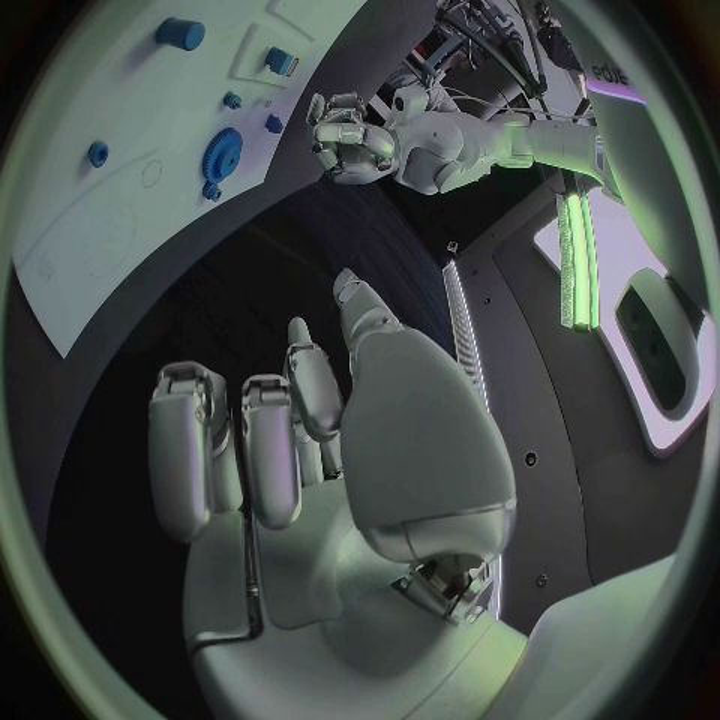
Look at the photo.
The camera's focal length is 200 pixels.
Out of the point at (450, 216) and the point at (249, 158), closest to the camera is the point at (249, 158).
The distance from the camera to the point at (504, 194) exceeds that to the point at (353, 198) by 0.48 m.
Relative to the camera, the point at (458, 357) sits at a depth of 1.77 m.
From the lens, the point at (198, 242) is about 0.27 m away.
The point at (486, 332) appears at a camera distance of 1.65 m.
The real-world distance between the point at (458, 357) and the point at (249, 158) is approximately 1.94 m.
